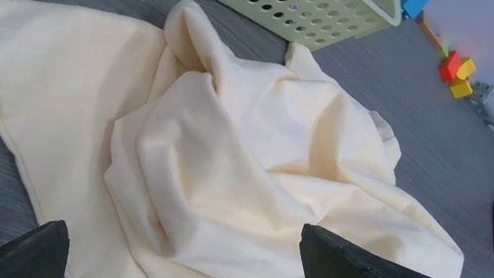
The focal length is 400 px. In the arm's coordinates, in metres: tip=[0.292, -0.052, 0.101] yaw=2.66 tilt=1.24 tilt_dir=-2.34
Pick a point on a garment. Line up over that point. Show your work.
Garment: pixel (191, 149)
Going straight down, the gripper lands at: (84, 247)
Error right in the image ≈ 0.030 m
Error up in the image ≈ 0.047 m
Image right, in the arm's axes = (cos(yaw), sin(yaw)) = (cos(2.66), sin(2.66)) = (-0.886, 0.463)
Image up, in the arm's axes = (-sin(yaw), cos(yaw)) = (-0.463, -0.886)
Move = error right * image right + error up * image up = 0.030 * (-0.886, 0.463) + 0.047 * (-0.463, -0.886) = (-0.048, -0.028) m
Target = tip + move = (0.292, -0.052) + (-0.048, -0.028) = (0.244, -0.080) m
Distance to move = sqrt((-0.048)^2 + (-0.028)^2) = 0.056 m
Lined up already (within 0.02 m)? 0.056 >= 0.02, so no
